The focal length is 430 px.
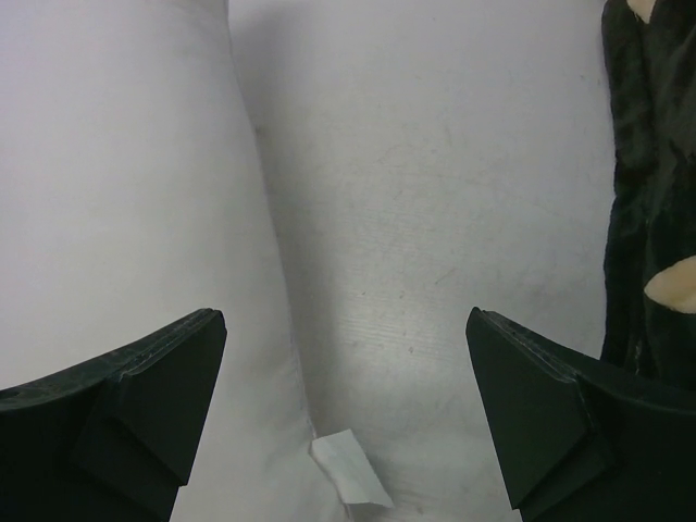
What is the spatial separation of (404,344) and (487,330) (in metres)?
0.276

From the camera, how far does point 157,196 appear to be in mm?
281

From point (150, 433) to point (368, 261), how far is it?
34.4 centimetres

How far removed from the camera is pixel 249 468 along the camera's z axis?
0.257 meters

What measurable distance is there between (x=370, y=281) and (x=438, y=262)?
0.069 meters

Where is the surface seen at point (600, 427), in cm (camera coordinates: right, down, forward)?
(4.4, 2.9, 7.4)

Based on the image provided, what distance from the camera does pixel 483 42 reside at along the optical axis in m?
0.481

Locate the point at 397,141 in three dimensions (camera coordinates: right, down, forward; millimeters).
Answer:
(56, -128, 466)

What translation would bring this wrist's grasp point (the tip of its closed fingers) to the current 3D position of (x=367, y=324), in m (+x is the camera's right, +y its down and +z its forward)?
(0.023, 0.044, 0.264)

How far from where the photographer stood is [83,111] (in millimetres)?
297

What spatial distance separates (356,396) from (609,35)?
428 mm

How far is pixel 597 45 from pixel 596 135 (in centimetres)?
11.0

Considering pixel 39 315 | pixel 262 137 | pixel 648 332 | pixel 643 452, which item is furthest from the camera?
pixel 262 137

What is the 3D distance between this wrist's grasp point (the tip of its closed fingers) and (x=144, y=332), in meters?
0.159

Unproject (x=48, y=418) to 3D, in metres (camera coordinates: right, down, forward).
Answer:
(-0.045, 0.024, 0.064)

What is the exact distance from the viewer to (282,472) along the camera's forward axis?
27.0 centimetres

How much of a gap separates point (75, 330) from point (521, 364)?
0.244m

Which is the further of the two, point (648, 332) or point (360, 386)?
point (360, 386)

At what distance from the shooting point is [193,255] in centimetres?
28.0

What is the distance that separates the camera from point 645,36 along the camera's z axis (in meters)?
0.376

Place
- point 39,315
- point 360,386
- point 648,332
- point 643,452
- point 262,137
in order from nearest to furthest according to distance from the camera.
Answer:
point 643,452 < point 39,315 < point 648,332 < point 360,386 < point 262,137

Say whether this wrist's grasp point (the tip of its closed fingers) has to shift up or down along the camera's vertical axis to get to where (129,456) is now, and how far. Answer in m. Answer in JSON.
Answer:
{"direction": "down", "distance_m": 0.022}

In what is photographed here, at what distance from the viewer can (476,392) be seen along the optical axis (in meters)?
0.375

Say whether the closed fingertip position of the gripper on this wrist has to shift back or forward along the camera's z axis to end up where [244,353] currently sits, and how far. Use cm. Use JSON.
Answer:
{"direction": "forward", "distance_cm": 13.3}

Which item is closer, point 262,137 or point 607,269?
point 607,269

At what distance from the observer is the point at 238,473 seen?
25.3cm

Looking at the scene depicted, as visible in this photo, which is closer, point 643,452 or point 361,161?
point 643,452
